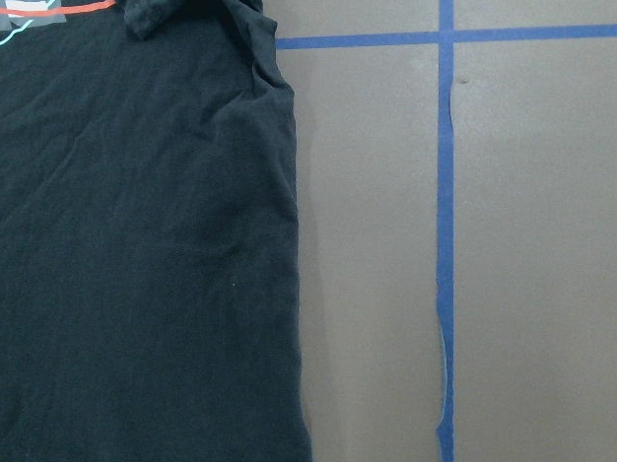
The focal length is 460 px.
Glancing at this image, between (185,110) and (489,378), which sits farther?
(185,110)

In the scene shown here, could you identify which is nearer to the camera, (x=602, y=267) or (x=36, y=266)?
(x=602, y=267)

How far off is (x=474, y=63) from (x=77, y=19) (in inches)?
12.41

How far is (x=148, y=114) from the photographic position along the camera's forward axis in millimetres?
336

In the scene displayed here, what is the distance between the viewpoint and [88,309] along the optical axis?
294 mm

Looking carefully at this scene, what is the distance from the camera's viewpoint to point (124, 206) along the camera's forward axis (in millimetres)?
314

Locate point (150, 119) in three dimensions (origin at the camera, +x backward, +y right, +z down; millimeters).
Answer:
(-334, -116, -81)

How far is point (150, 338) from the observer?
281 millimetres

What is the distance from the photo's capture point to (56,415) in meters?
0.275

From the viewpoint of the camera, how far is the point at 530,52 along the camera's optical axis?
304 mm

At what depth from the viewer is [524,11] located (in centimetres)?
31.5

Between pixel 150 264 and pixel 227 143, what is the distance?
95 millimetres

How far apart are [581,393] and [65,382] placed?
0.967ft

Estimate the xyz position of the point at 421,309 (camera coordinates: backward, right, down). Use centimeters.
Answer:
(-26.3, 6.5, 4.6)

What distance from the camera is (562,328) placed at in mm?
248

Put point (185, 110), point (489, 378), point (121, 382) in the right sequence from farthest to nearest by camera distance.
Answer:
point (185, 110)
point (121, 382)
point (489, 378)

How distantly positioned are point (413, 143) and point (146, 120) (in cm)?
19.2

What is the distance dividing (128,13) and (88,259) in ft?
0.650

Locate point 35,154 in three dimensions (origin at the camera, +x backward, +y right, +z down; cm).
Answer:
(-33.2, -19.8, -5.6)

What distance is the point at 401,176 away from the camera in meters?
0.291

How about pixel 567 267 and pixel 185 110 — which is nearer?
pixel 567 267

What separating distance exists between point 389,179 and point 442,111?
0.194 feet

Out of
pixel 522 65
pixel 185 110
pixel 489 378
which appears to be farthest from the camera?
pixel 185 110
